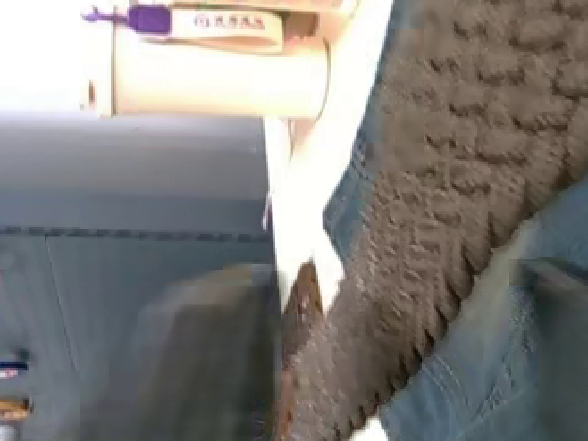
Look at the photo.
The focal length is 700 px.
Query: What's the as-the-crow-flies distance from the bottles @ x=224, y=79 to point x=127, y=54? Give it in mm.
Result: 72 mm
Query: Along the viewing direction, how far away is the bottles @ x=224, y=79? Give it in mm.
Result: 550 mm.
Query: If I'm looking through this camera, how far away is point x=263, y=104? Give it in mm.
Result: Around 570 mm.
